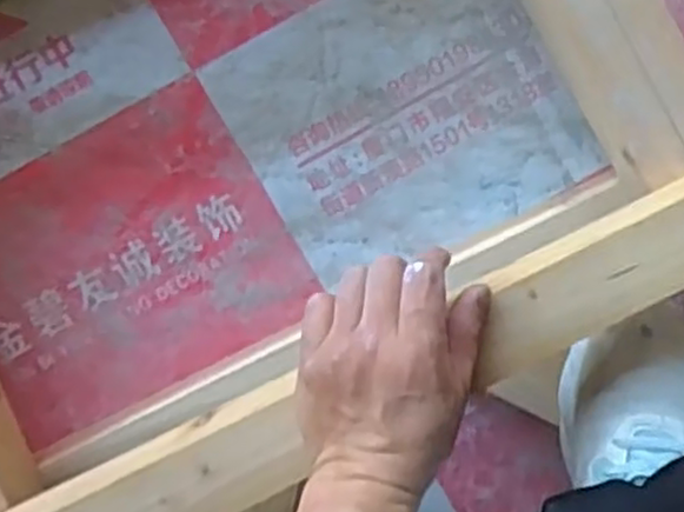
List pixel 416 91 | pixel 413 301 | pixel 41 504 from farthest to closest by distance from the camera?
pixel 416 91 → pixel 41 504 → pixel 413 301

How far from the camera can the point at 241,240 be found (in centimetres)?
57.6

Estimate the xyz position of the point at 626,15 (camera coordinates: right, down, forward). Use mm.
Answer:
(176, -148, 469)

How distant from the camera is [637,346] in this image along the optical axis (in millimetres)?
538

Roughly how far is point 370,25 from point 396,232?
0.490 ft

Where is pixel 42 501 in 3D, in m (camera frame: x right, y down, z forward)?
(-0.168, 0.134, 0.488)

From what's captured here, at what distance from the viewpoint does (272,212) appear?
1.873ft

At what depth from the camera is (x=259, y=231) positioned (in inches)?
22.63

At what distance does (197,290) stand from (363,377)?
0.619ft

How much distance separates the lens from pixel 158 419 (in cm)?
57.3

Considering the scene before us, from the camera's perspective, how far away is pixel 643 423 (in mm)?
536

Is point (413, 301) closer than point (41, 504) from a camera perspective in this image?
Yes

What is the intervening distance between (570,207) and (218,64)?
26.3 centimetres

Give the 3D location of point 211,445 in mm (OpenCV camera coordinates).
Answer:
(-75, 105, 490)

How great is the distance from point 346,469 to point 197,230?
0.676 feet

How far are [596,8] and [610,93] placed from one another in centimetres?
5.4

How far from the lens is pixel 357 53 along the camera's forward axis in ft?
1.783

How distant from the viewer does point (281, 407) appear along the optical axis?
19.36 inches

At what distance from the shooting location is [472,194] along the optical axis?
1.896 feet

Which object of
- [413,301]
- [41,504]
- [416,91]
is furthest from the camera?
[416,91]

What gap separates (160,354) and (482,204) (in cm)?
25.4
